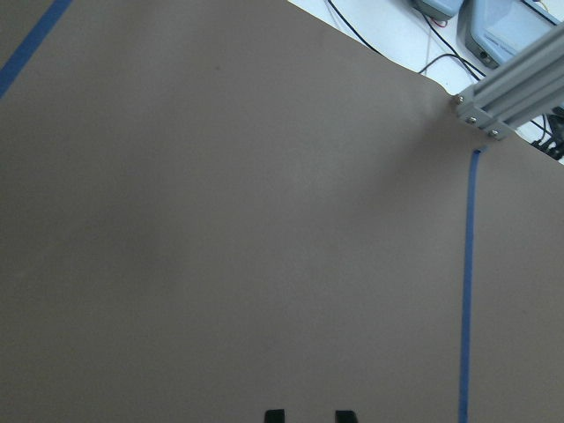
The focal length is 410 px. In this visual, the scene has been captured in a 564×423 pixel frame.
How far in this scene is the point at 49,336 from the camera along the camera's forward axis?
0.227 metres

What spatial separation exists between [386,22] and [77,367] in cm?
61.5

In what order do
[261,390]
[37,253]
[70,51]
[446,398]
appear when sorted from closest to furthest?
1. [37,253]
2. [261,390]
3. [70,51]
4. [446,398]

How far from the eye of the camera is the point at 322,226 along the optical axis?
329mm

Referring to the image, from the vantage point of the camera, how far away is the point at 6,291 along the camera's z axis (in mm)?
226

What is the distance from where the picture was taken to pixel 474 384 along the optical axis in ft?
1.113

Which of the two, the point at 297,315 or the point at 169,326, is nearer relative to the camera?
the point at 169,326

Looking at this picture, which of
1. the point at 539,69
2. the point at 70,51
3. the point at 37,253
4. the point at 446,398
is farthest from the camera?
the point at 539,69

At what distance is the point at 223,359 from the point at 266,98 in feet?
0.692

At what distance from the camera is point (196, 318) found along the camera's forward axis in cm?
26.4

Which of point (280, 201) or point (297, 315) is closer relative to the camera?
point (297, 315)

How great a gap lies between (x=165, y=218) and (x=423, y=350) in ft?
0.741

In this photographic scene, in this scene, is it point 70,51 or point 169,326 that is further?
point 70,51

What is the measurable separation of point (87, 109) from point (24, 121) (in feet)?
0.128

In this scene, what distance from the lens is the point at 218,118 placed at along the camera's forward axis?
32.2 cm

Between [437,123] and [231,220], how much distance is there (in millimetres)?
260

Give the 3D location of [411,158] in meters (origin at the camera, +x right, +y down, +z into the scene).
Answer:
(0.125, -0.054, 0.398)

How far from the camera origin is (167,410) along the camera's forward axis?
0.787 feet

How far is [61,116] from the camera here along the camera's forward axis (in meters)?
0.271

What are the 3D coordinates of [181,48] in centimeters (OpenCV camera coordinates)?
(-8.1, -13.3, 32.9)

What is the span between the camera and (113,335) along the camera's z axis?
0.241 meters

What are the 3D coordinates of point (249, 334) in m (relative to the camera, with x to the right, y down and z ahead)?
(-0.022, 0.081, 0.274)

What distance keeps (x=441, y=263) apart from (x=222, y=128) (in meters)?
0.224
